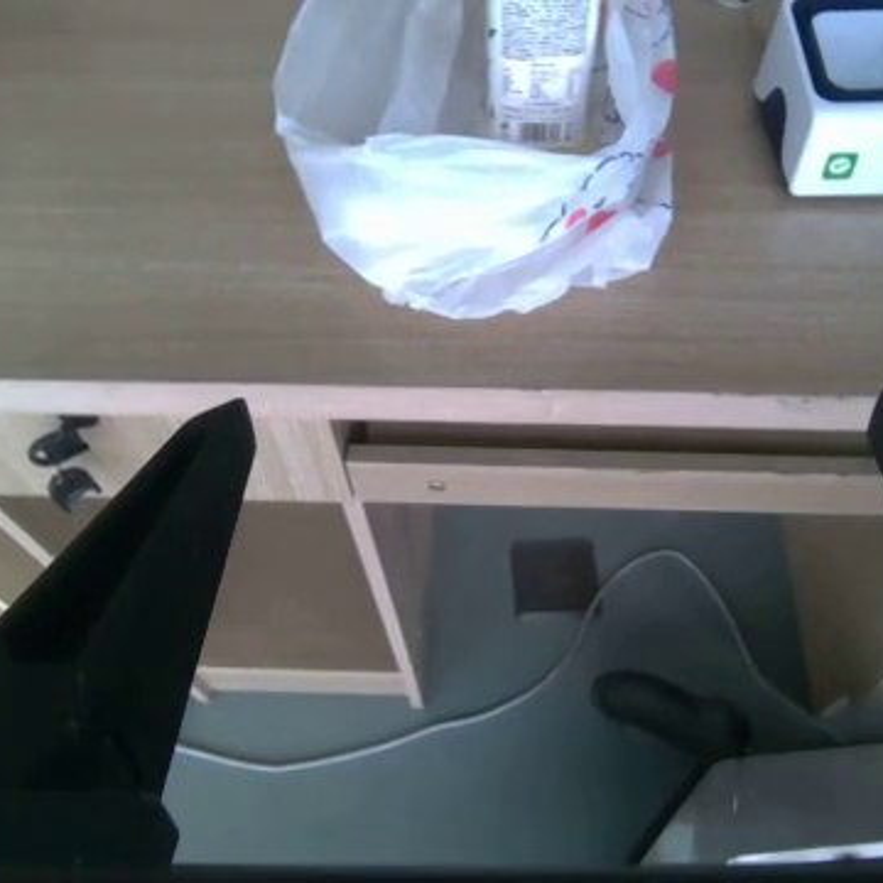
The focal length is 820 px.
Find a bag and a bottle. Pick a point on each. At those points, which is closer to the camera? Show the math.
Bag: pixel (474, 221), depth ≈ 38.7 cm
Bottle: pixel (528, 94), depth ≈ 45.9 cm
Depths: 38.7 < 45.9
Closer to the camera: bag
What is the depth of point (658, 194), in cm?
43.6
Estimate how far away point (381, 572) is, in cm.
67.3
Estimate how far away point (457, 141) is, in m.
0.373
